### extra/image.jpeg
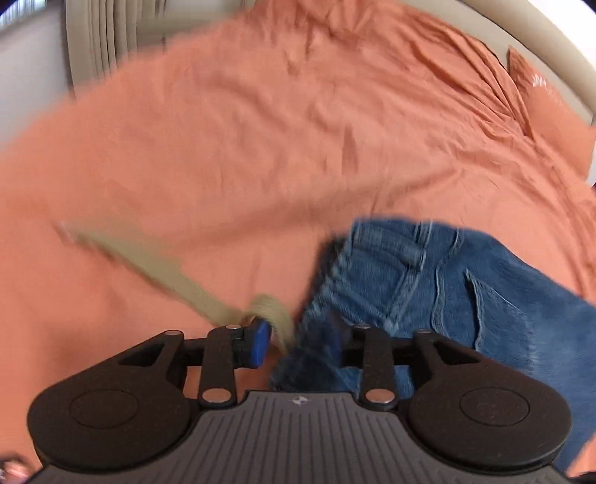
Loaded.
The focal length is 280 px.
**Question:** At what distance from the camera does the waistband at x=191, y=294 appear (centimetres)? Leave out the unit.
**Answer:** 19.0

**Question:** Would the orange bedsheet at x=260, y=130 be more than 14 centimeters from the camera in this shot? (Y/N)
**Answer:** Y

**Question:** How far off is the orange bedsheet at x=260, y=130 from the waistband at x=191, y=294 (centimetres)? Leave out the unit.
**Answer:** 21.7

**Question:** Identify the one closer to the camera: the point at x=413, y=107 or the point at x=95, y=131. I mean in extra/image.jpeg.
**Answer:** point at x=95, y=131

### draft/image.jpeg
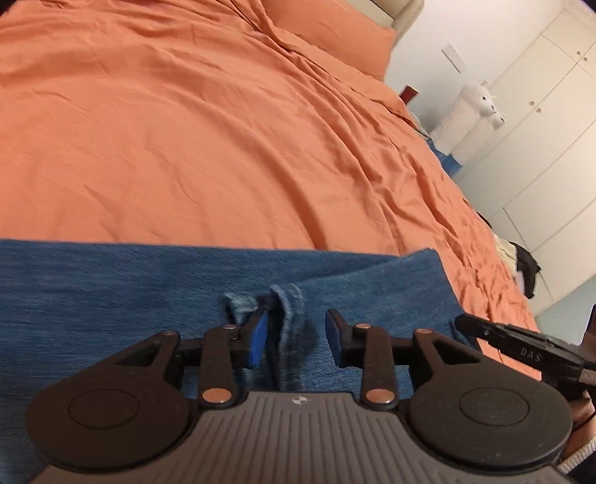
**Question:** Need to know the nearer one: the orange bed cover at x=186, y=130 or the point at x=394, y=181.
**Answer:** orange bed cover at x=186, y=130

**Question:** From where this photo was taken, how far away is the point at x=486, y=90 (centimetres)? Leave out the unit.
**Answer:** 125.2

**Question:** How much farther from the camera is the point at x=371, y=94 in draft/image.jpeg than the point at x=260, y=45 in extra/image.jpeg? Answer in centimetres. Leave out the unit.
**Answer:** 35.7

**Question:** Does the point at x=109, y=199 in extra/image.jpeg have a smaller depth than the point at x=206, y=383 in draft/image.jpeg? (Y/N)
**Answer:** N

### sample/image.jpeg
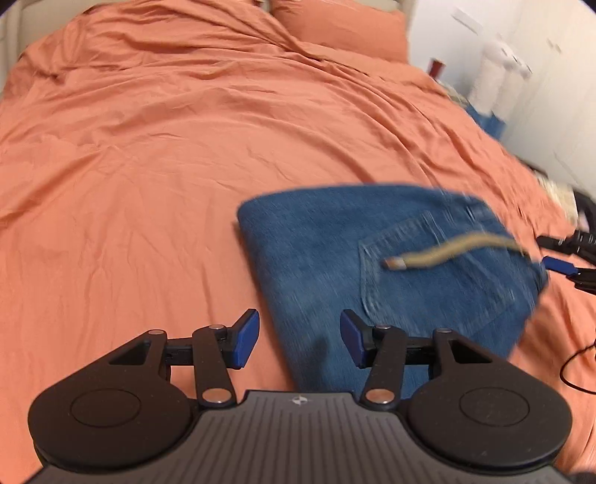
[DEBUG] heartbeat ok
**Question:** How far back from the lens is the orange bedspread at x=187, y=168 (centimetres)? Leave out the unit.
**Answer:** 31.9

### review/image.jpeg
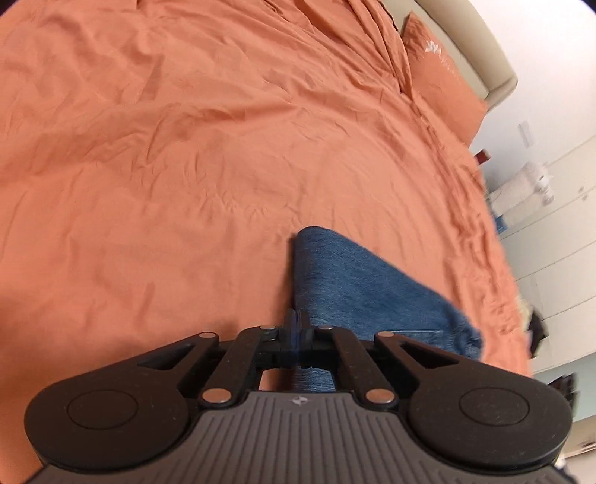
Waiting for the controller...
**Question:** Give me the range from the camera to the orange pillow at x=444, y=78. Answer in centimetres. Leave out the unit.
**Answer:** 97.7

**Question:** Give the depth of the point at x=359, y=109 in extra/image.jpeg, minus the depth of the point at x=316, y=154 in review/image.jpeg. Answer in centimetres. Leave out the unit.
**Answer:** 6.1

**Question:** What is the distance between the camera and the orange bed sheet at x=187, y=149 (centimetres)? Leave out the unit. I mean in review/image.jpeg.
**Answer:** 22.1

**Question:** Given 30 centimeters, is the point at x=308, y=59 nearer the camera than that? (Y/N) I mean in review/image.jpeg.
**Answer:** N

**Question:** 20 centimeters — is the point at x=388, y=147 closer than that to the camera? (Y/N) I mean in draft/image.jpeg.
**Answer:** N

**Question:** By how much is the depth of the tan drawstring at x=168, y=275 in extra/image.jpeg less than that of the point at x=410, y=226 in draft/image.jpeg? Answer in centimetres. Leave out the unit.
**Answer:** 18.3

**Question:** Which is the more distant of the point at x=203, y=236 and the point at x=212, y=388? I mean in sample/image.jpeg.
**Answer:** point at x=203, y=236

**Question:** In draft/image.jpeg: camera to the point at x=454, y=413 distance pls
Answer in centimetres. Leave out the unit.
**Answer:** 4.8

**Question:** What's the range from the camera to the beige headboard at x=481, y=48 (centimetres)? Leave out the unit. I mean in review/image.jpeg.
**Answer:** 97.7

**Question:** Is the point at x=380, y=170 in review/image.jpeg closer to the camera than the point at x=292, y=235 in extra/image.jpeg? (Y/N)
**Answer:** N

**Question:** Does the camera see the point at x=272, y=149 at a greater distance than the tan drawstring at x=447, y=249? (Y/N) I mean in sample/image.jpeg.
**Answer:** Y

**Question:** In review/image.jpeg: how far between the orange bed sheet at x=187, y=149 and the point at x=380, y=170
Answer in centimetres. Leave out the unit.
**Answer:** 33.8

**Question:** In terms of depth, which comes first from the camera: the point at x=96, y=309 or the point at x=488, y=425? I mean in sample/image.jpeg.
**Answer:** point at x=488, y=425

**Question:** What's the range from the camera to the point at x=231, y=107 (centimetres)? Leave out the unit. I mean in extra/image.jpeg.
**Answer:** 33.2

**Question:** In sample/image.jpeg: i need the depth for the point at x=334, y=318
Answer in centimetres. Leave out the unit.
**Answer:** 19.9

